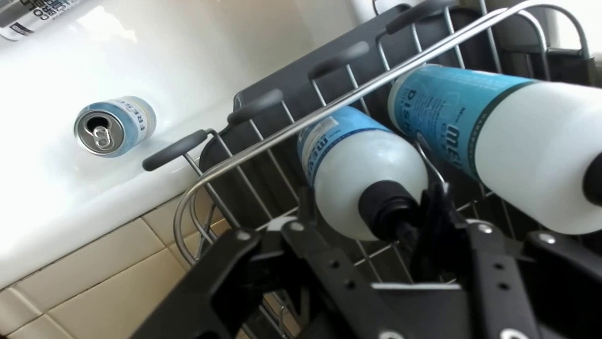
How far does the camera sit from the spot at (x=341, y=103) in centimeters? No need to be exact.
About 23 centimetres from the camera.
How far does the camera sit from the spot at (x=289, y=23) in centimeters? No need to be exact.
About 50 centimetres from the camera.
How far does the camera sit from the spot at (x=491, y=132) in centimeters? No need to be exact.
About 17 centimetres from the camera.
